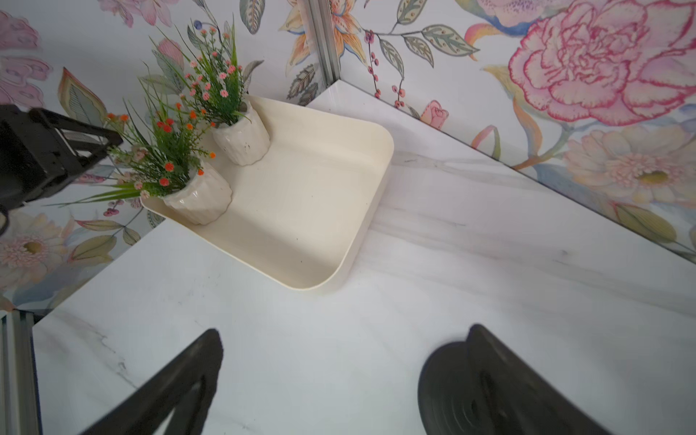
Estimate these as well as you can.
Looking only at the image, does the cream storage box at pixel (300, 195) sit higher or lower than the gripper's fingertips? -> Higher.
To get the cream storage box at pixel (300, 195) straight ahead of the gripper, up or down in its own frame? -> down
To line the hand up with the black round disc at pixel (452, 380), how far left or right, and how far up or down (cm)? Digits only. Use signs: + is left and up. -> -12, -18
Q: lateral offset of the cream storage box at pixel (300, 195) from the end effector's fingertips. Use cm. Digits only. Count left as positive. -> 7
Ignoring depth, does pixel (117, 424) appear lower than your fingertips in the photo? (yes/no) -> Yes.
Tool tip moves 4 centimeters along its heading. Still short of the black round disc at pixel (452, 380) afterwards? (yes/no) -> Yes.
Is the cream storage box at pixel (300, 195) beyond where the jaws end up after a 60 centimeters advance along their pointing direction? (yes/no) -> No.
